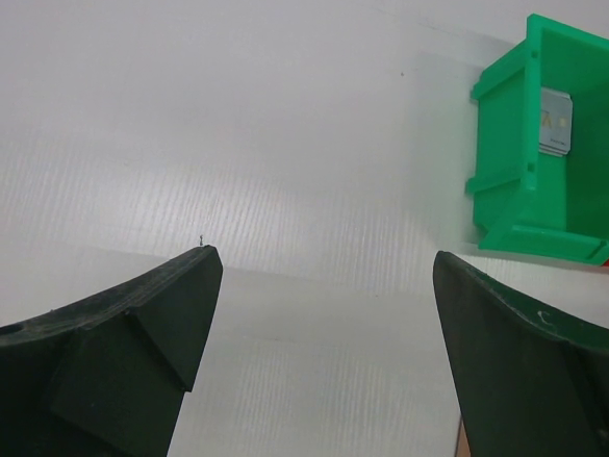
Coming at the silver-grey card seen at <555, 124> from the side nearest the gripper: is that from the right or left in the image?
Left
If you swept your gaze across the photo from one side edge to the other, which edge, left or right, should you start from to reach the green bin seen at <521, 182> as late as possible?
Left
